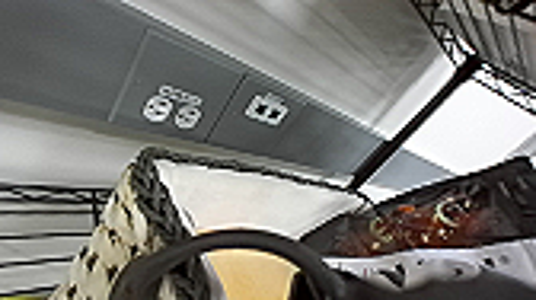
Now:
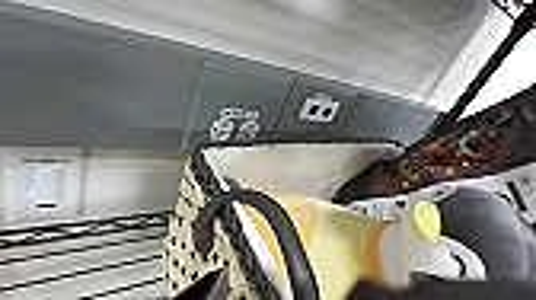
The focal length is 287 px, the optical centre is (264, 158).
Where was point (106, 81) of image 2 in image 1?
[22, 21]
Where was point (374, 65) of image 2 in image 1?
[329, 80]
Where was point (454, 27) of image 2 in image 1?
[407, 62]
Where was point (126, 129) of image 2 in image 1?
[41, 83]
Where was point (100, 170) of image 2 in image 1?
[4, 126]
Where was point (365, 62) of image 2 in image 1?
[320, 75]
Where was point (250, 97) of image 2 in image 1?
[194, 80]
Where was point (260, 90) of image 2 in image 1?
[205, 76]
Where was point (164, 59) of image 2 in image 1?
[99, 13]
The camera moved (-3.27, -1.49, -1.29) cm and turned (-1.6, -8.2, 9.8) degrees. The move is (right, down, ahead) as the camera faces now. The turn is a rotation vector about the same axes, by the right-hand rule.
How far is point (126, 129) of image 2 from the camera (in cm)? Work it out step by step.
Match in image 1: (41, 83)
Lens distortion: small
With the camera's turn undone = (41, 83) rotated by (1.6, 8.2, -9.8) degrees = (91, 114)
Shift in x = 91 - 126 = -35 px
Pixels from centre = 91 - 264 = -173 px
Depth = (focal length * move right - pixels from centre * move ahead) / shift = (287 * (-3.27) - (-173) * (-1.29)) / (-35) = (-938.49 - 223.17) / (-35) = -1161.66 / (-35) = 33.2 cm
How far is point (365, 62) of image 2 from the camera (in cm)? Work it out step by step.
Match in image 1: (320, 75)
Lens distortion: small
With the camera's turn undone = (320, 75) rotated by (1.6, 8.2, -9.8) degrees = (348, 51)
Shift in x = 348 - 365 = -17 px
Pixels from centre = 348 - 264 = 84 px
Depth = (focal length * move right - pixels from centre * move ahead) / shift = (287 * (-3.27) - 84 * (-1.29)) / (-17) = (-938.49 - (-108.36)) / (-17) = -830.13 / (-17) = 48.8 cm
